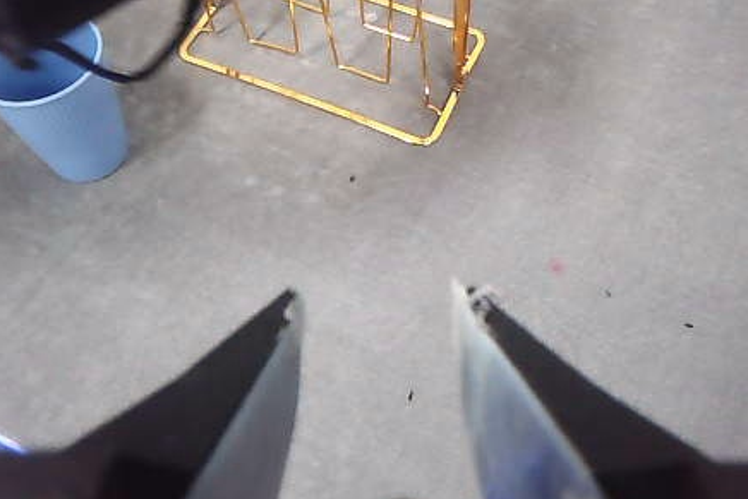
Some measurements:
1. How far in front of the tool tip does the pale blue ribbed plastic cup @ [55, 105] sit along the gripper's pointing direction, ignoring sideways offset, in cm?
35.3 centimeters.
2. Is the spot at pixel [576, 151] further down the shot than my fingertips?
No.
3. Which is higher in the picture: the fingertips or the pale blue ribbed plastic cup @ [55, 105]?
The pale blue ribbed plastic cup @ [55, 105].
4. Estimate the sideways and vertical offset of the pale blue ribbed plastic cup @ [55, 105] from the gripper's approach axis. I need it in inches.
Left by 8.1 inches and down by 2.8 inches.
